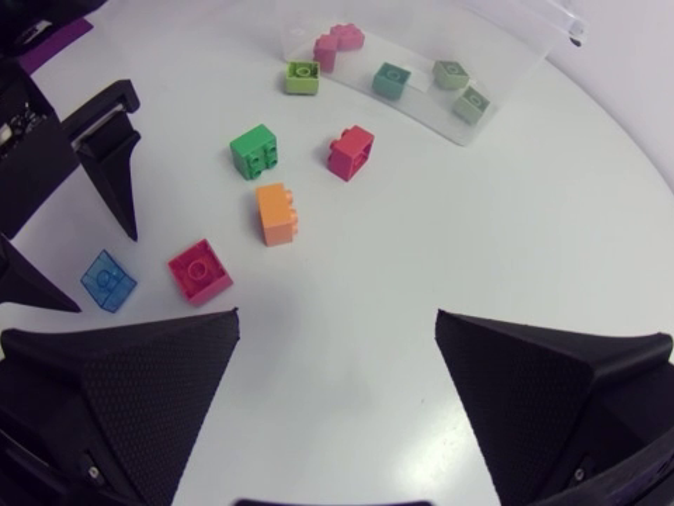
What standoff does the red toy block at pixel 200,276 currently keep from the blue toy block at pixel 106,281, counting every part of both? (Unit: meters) Roughly 0.033 m
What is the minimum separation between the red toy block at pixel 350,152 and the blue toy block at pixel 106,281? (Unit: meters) Roughly 0.173 m
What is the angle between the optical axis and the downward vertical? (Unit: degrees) Roughly 23 deg
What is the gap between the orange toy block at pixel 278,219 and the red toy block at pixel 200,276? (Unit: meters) Roughly 0.034 m
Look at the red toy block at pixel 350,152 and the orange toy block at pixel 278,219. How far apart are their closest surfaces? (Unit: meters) Roughly 0.049 m
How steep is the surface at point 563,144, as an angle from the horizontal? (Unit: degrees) Roughly 0 deg
